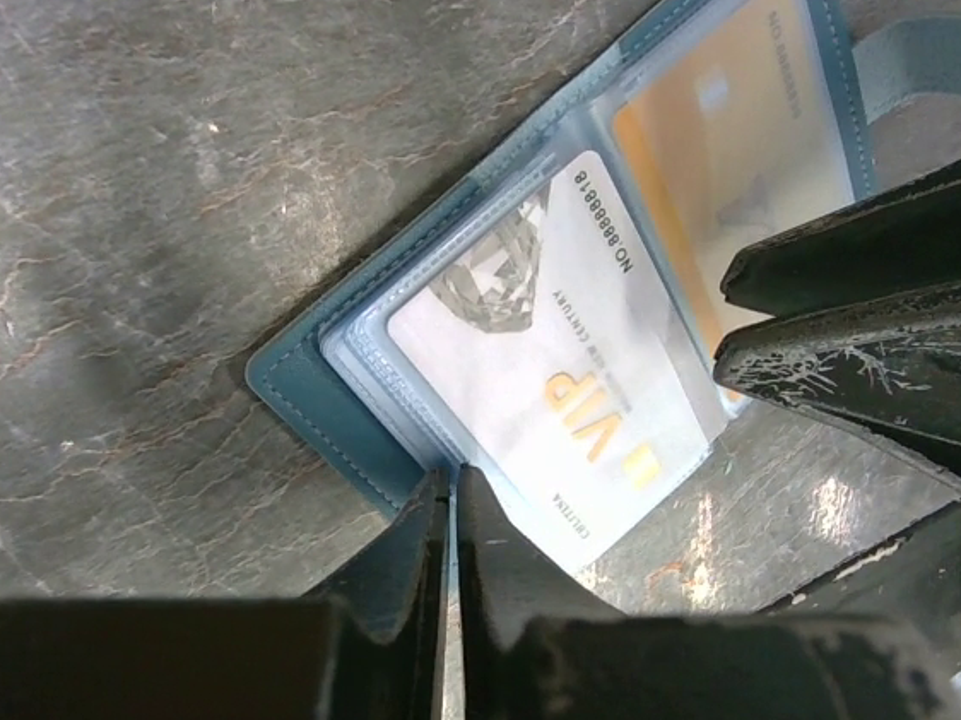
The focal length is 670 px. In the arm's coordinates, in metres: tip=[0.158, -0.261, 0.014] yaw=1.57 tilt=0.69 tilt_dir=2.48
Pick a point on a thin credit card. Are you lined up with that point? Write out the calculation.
Thin credit card: pixel (549, 337)
Going straight down, the gripper lands at: (436, 475)
Error right in the image ≈ 0.022 m
Error up in the image ≈ 0.033 m
Image right, in the arm's axes = (cos(yaw), sin(yaw)) = (cos(1.57), sin(1.57)) = (0.001, 1.000)
Image up, in the arm's axes = (-sin(yaw), cos(yaw)) = (-1.000, 0.001)
Move = error right × image right + error up × image up = 0.022 × (0.001, 1.000) + 0.033 × (-1.000, 0.001) = (-0.033, 0.022) m
Goal = tip + move = (0.158, -0.261) + (-0.033, 0.022) = (0.125, -0.239) m
Distance to move = √((-0.033)² + 0.022²) = 0.040 m
Lined up (within 0.02 m)? 0.040 ≥ 0.02, so no
